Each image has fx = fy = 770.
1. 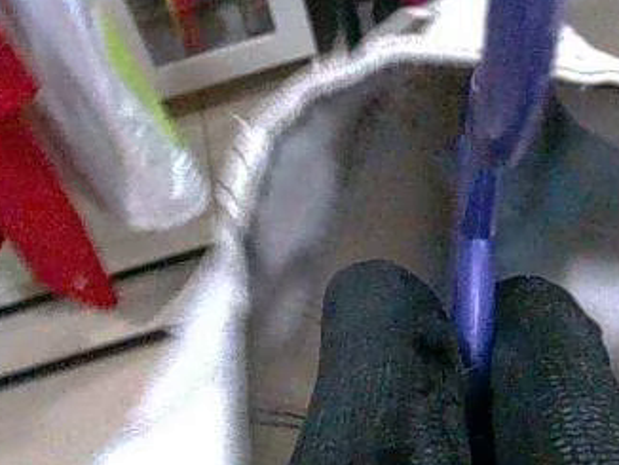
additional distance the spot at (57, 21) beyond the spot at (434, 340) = 66.0 cm
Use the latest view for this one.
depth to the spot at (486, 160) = 7.4 cm
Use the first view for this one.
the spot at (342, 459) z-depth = 6.1 cm
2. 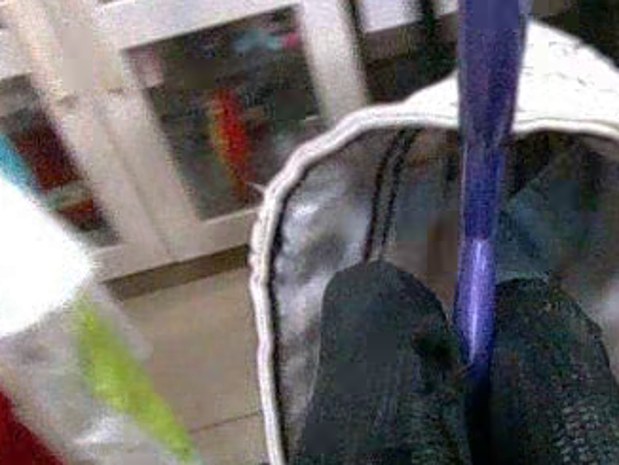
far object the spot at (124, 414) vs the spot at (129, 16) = the spot at (129, 16)
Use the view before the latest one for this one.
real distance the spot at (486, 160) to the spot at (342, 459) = 3.2 cm
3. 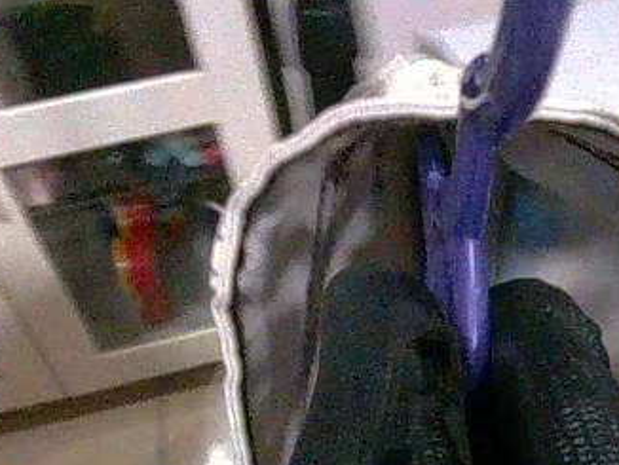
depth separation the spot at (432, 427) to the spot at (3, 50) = 76.6 cm
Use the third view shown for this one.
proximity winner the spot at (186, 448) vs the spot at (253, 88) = the spot at (253, 88)
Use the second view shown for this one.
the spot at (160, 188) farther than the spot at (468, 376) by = 106.4 cm
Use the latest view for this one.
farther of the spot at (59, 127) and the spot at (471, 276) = the spot at (59, 127)
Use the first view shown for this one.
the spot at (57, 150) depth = 87.2 cm
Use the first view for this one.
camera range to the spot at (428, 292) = 8.2 cm
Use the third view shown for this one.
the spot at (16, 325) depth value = 98.6 cm
